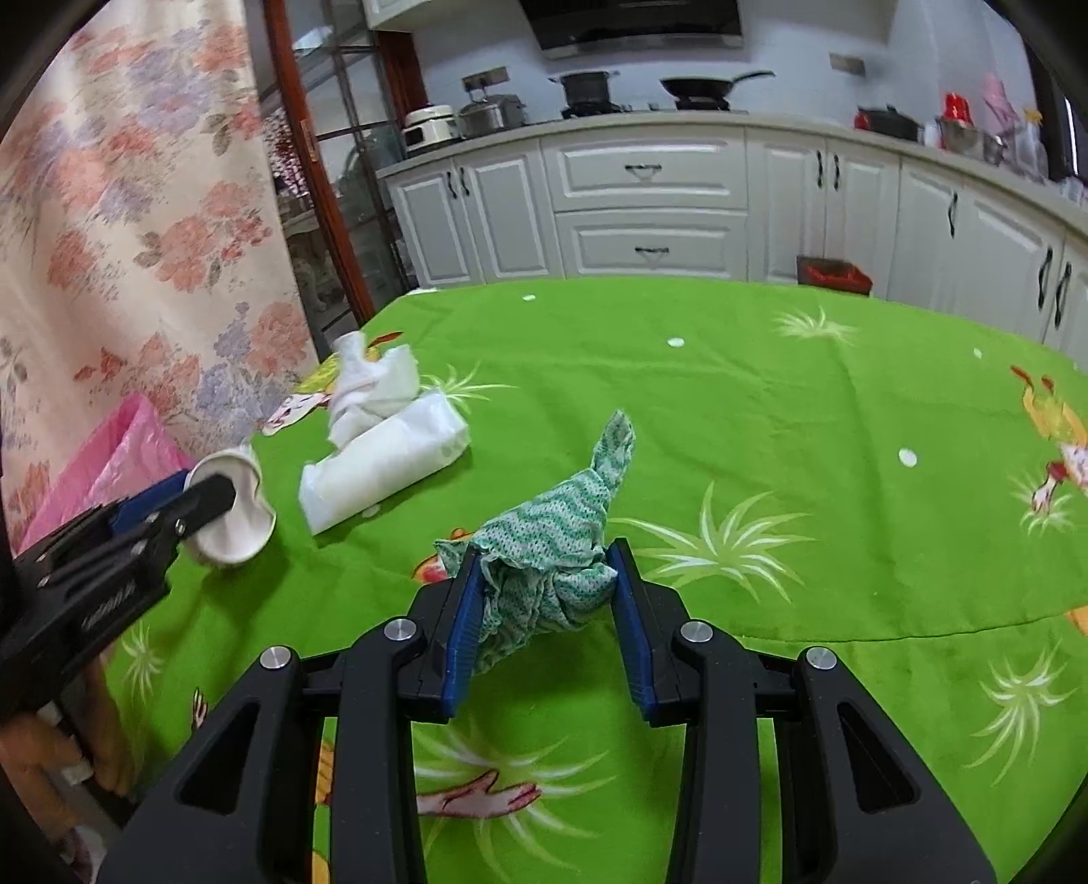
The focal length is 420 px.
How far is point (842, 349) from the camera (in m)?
0.221
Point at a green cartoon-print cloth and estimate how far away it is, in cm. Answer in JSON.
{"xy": [840, 464], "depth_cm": 16.0}
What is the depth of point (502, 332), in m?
0.308
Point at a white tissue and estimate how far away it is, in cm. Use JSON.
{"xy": [421, 440], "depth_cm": 19.5}
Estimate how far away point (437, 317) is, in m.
0.360
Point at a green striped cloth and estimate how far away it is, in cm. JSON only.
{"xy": [542, 553], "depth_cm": 10.4}
